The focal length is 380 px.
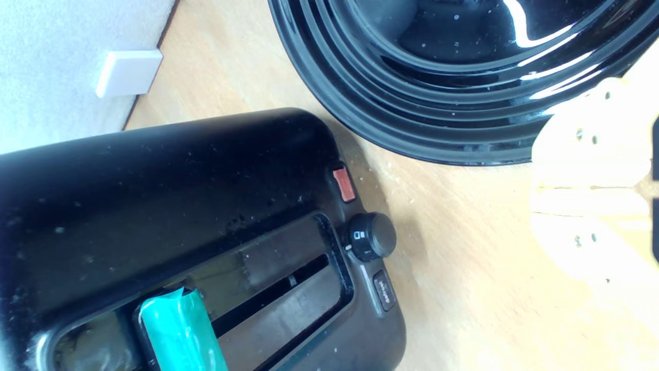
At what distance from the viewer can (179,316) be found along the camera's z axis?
0.181 m

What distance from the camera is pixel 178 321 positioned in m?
0.181
